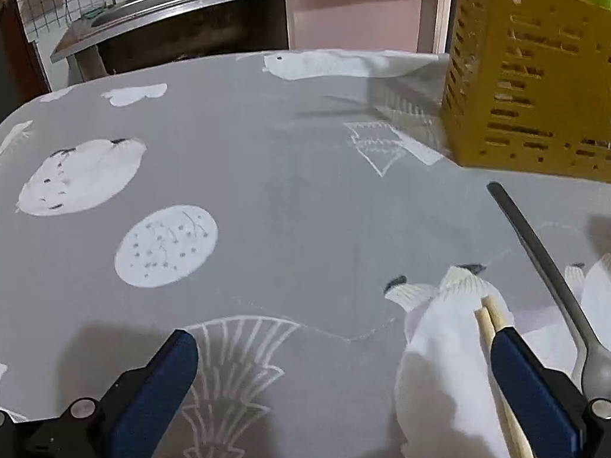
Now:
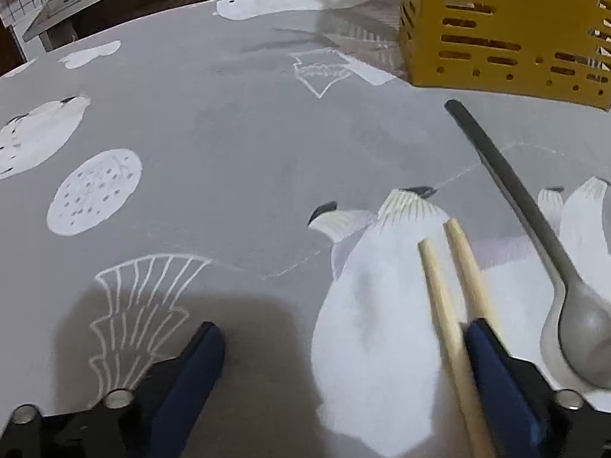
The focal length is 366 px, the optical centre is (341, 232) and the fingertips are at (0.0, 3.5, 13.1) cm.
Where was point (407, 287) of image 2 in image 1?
[467, 349]
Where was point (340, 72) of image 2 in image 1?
[396, 150]
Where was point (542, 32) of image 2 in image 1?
[572, 121]
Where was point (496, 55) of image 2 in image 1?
[531, 141]
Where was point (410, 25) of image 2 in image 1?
[459, 111]
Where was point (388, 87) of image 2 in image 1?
[438, 167]
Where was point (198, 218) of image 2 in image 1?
[282, 284]
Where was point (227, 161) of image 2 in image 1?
[303, 232]
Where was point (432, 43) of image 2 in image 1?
[478, 129]
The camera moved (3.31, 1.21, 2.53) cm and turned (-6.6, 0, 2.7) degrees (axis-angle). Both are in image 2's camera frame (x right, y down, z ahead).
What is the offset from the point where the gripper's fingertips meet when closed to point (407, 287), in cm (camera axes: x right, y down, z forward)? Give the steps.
In image 1: (467, 349)
Lens distortion: too large to triangulate
Estimated depth ≈ 12.5 cm
Right of the camera = (x - centre x) × depth / focal length = (407 - 341) × 12.5 / 366 = 2.3 cm
Down from the camera = (y - centre y) × depth / focal length = (287 - 232) × 12.5 / 366 = 1.9 cm
Offset = (right, down, depth) - fingertips = (2.3, 1.9, 12.5) - (0.0, 3.5, 13.1) = (2.3, -1.6, -0.6) cm
Would closing now pinch that exact spot? maybe
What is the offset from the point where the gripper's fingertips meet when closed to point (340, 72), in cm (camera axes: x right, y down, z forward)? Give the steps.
In image 1: (396, 150)
Lens distortion: small
Corrected for the turn = (396, 150) rotated by (6.6, 0, -2.7) degrees = (393, 102)
Shift in x = 393 - 340 = 53 px
Pixels from centre = 393 - 341 = 52 px
Depth = (focal length × move right - pixels from centre × move ahead) / shift = (366 × 3.31 - 52 × 2.53) / 53 = (1211.46 - 131.56) / 53 = 1079.9 / 53 = 20.4 cm
Right of the camera ≈ -0.1 cm
Down from the camera ≈ -9.5 cm
Offset = (right, down, depth) - fingertips = (-0.1, -9.5, 20.4) - (0.0, 3.5, 13.1) = (-0.1, -13.0, 7.3) cm
Would closing now pinch that exact spot? no
